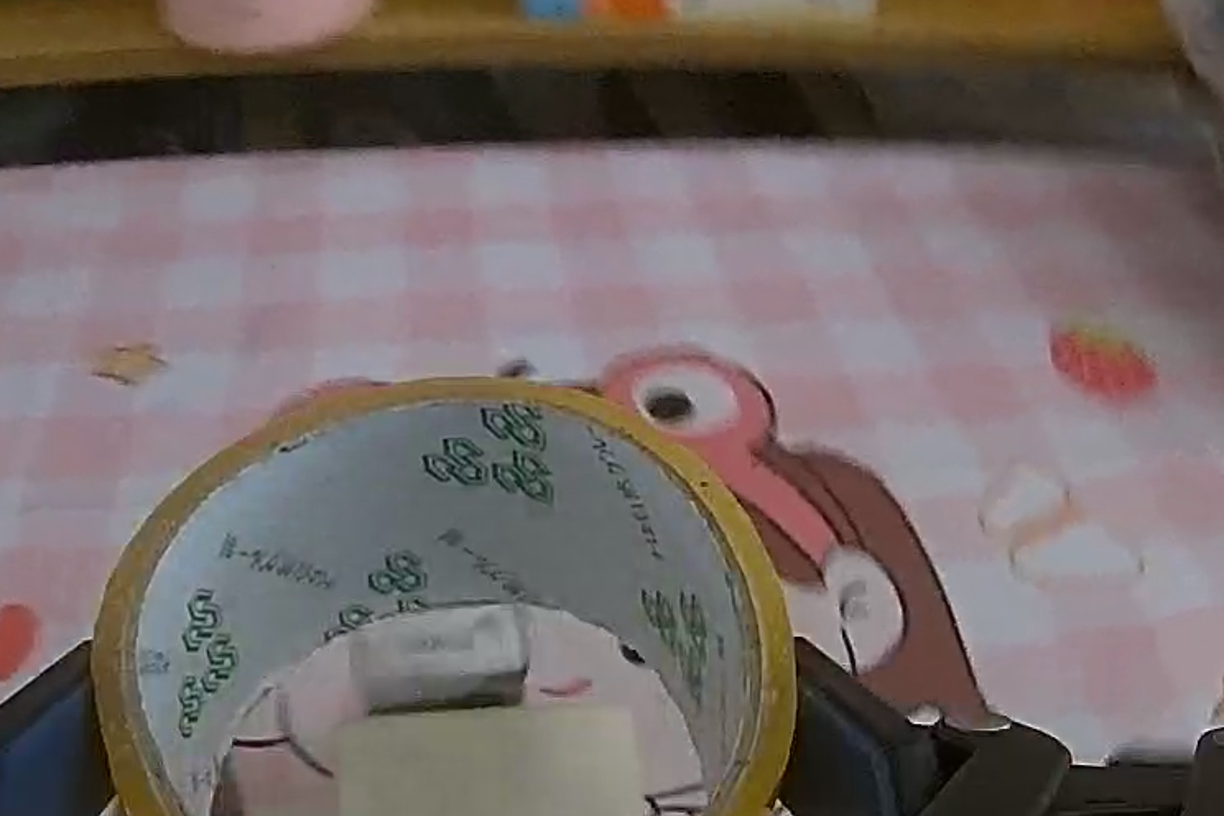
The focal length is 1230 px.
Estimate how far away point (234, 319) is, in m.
0.38
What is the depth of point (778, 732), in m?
0.11
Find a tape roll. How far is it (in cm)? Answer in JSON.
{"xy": [443, 494], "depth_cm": 16.6}
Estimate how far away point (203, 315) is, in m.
0.38
